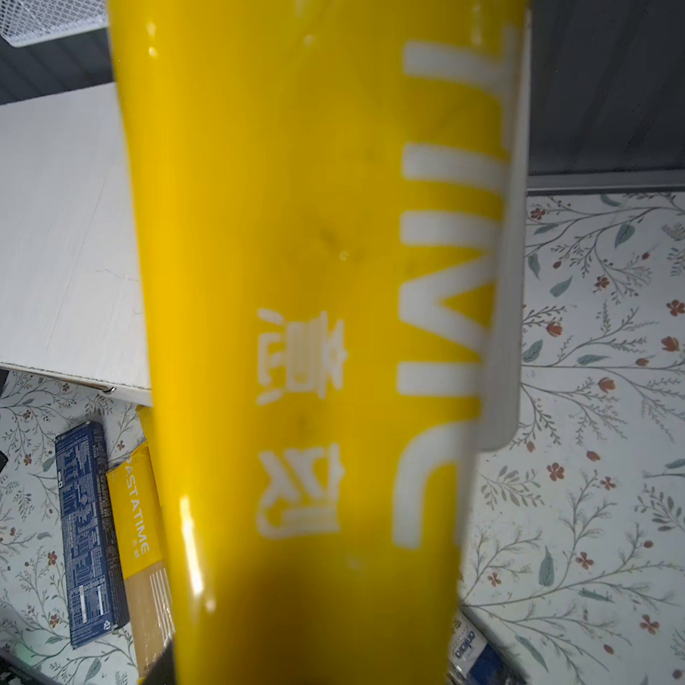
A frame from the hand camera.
1in wide hole, the blue box at (95, 597) pass or not
Answer: no
